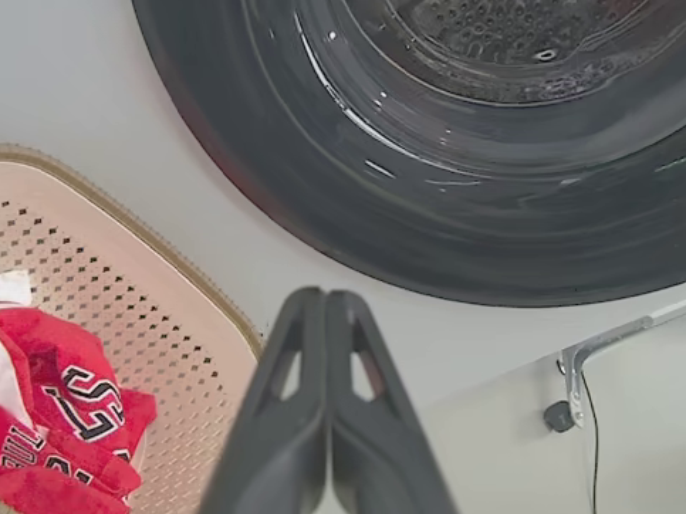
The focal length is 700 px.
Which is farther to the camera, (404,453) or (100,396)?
(100,396)

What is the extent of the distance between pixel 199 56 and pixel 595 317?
351 millimetres

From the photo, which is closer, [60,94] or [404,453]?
[404,453]

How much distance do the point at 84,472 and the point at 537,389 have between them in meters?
1.04

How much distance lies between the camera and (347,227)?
1.549 feet

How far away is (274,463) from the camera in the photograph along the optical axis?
0.254ft

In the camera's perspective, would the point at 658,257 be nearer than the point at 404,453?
No

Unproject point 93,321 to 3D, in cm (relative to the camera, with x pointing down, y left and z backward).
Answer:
(5.0, 19.1, -53.7)

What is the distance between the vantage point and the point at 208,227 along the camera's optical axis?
54.4 centimetres

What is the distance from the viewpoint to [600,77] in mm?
457

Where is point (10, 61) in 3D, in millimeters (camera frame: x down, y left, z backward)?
(-137, 235, -477)

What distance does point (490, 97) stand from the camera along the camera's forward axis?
0.47m

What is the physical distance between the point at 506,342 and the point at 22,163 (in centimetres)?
38.3

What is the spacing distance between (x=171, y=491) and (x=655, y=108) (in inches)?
16.42

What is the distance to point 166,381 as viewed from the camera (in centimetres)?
54.9

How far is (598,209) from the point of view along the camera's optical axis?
0.45 metres

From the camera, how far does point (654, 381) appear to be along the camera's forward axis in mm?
2030

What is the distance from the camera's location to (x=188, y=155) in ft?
1.65

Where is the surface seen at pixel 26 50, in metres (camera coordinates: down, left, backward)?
(-0.143, 0.221, -0.469)

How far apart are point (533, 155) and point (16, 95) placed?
0.37m

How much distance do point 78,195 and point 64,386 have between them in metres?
0.13
